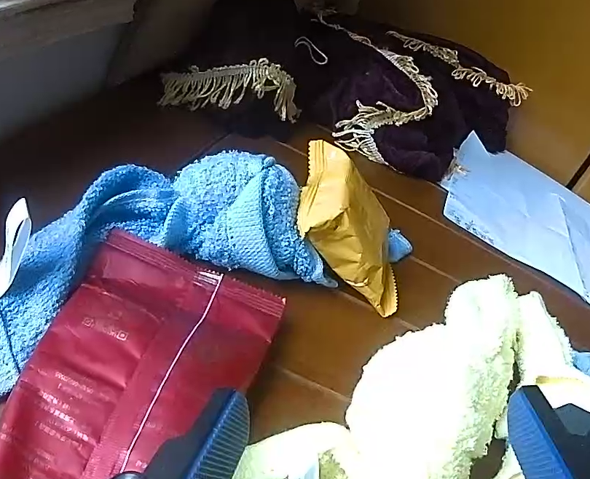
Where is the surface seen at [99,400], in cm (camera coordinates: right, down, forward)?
(-6.3, 4.8, 12.5)

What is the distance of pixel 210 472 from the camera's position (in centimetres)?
8.5

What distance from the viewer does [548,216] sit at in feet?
1.42

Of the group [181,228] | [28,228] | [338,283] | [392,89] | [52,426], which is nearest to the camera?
[52,426]

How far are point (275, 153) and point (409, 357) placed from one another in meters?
0.21

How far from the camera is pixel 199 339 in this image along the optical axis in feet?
0.54

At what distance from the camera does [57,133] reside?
263mm

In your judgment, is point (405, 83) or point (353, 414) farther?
point (405, 83)

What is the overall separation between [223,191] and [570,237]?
1.292 ft

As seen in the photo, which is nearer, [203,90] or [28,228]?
[28,228]

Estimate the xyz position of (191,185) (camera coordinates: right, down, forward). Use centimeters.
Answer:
(-4.9, -2.5, 20.6)

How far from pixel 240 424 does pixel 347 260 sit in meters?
0.12

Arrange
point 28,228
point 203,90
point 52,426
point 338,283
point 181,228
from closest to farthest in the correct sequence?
point 52,426, point 28,228, point 181,228, point 338,283, point 203,90

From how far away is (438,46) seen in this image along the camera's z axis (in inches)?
18.57

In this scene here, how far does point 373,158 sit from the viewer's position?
37.3cm

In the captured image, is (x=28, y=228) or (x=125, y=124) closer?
(x=28, y=228)

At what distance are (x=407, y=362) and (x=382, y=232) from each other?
0.09 metres

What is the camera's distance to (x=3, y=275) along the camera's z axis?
151 millimetres

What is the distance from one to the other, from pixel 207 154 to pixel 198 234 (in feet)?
0.36

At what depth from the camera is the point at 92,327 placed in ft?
0.49

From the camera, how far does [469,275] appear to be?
29.5cm

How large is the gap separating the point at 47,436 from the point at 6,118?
210 mm

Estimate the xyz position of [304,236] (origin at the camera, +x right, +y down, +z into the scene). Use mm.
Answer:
(5, -2, 212)
